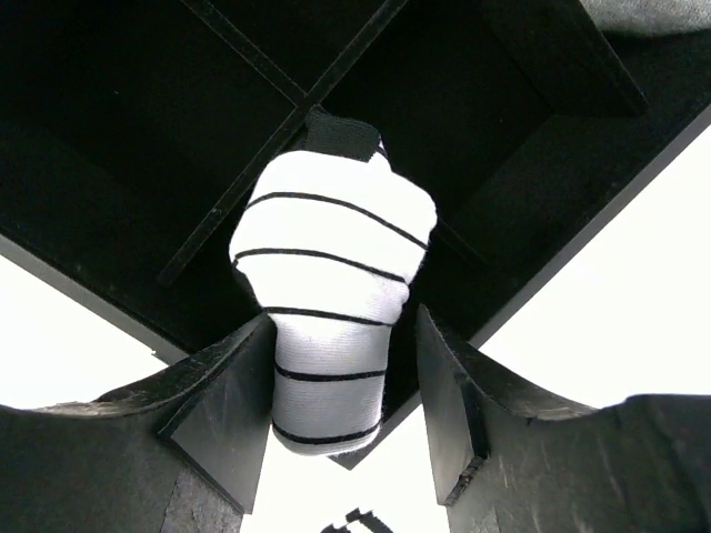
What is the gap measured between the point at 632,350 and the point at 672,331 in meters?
0.025

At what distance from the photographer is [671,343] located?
0.247 meters

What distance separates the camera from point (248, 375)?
106 mm

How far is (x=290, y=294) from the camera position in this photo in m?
0.112

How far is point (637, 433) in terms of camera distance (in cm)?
3.4

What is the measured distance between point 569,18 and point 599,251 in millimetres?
124

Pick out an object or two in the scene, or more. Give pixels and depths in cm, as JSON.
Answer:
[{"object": "rolled sock", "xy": [333, 300], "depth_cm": 11.2}]

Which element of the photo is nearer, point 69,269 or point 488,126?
point 69,269

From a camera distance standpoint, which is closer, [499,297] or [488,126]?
[499,297]

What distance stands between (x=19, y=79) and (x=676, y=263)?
30.3cm

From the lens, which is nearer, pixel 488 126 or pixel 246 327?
pixel 246 327

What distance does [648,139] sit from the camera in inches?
5.33

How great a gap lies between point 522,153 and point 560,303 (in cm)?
8.5

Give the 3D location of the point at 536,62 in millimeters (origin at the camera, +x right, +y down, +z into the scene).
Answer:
(67, -78, 169)

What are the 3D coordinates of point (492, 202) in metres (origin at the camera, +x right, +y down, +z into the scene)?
(0.054, -0.026, 0.182)

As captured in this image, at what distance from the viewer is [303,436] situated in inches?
4.74

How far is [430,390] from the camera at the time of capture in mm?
116

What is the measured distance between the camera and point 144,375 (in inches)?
8.27
